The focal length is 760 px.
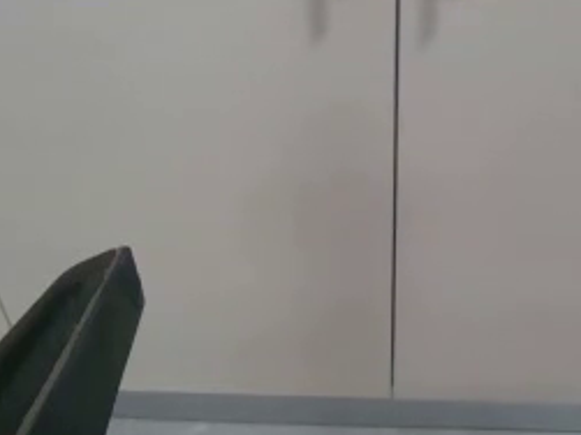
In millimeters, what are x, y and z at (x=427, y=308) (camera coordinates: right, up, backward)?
(135, -89, -733)

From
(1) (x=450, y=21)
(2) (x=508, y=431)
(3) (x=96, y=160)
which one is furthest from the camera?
(2) (x=508, y=431)

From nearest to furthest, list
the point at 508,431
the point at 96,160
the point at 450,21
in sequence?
the point at 450,21 → the point at 96,160 → the point at 508,431

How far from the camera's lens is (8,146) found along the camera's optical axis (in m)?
0.68

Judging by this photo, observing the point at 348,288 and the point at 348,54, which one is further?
the point at 348,288

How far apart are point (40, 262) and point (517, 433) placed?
0.60 meters

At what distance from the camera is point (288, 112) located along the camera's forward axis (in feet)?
2.05

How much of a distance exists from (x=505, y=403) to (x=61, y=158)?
22.61 inches

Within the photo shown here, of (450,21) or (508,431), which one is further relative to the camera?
(508,431)

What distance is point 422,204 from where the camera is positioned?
0.66 meters

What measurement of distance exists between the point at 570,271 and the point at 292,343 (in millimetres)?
290

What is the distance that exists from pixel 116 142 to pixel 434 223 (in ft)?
0.92

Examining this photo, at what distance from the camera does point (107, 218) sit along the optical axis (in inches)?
28.18

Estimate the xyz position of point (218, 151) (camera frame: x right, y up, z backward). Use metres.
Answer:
(-0.059, 0.055, -0.656)

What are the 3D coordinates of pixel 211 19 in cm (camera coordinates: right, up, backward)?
(-5.7, 14.6, -58.8)

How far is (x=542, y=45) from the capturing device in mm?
560

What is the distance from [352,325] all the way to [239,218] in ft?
0.54

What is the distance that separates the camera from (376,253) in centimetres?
69.8

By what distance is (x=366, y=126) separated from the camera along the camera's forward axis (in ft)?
2.04

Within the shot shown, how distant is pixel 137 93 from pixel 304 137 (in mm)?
137

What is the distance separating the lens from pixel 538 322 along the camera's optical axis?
2.378 ft

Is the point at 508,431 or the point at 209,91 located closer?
the point at 209,91

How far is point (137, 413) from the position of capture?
38.62 inches
